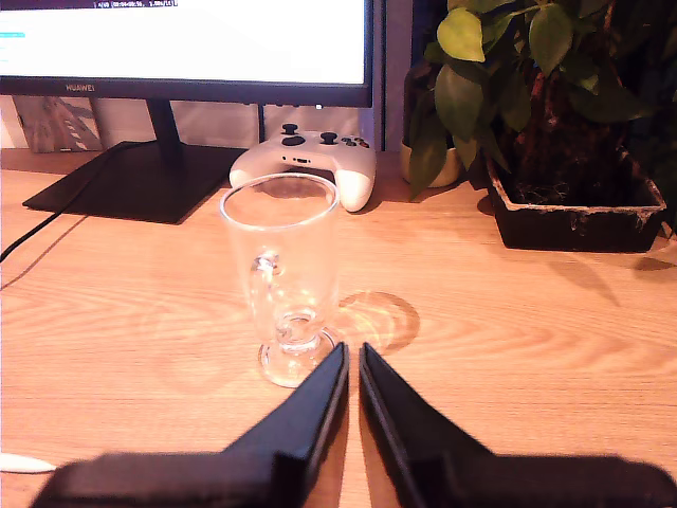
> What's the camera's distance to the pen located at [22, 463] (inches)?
9.9
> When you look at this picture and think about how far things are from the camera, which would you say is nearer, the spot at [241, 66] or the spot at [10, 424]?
spot at [10, 424]
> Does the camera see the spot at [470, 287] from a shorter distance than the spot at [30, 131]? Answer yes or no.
Yes.
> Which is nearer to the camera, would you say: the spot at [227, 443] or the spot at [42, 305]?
spot at [227, 443]
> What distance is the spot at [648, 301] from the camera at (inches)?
13.4
